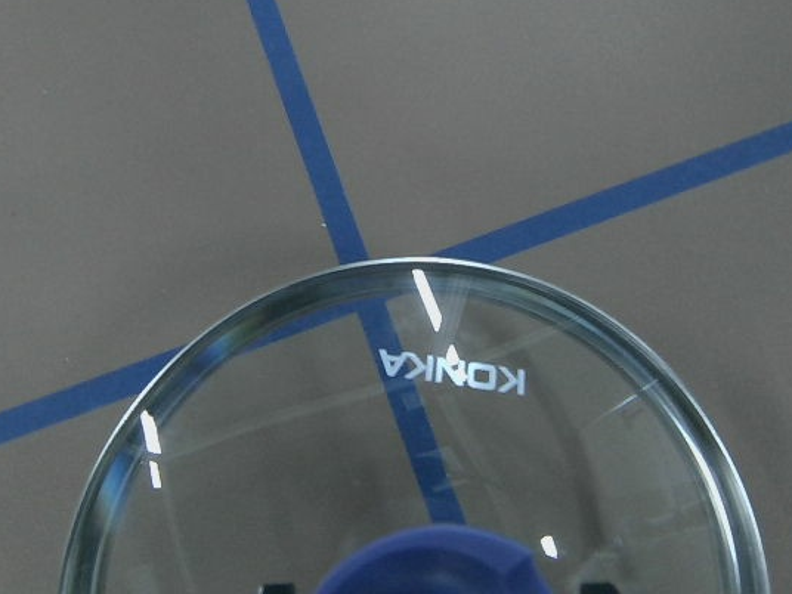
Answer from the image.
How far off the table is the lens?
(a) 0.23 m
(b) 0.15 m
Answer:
(a) 0.23 m
